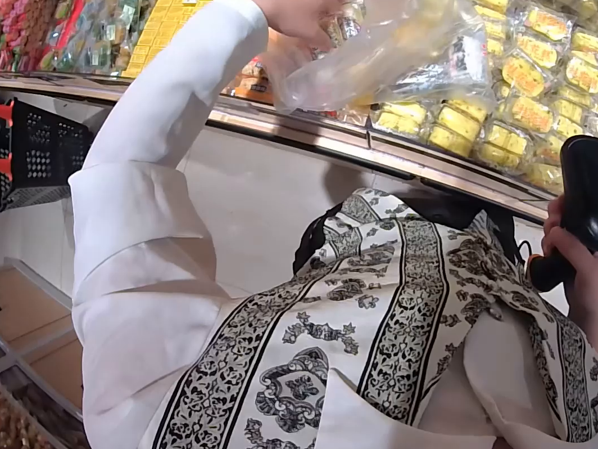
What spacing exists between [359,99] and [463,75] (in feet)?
0.43

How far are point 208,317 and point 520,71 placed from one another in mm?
407

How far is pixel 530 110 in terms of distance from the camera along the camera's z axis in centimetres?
31.3

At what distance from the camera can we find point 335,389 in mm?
173

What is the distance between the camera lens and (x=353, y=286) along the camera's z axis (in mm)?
229

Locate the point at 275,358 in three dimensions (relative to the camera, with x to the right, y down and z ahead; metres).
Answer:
(-0.015, 0.072, 0.180)

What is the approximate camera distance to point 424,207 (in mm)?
413

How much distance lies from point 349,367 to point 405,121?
32.5cm

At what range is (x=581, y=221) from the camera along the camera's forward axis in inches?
7.91

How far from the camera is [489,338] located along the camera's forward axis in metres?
0.20

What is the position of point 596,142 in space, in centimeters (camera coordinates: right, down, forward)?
(24.5, -7.5, 20.5)

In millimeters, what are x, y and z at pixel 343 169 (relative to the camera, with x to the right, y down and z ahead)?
(178, -222, 1390)

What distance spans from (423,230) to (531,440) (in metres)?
0.22

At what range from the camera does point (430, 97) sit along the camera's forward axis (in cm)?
37.5

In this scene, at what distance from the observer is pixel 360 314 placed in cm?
20.2

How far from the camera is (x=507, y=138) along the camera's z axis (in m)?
0.37
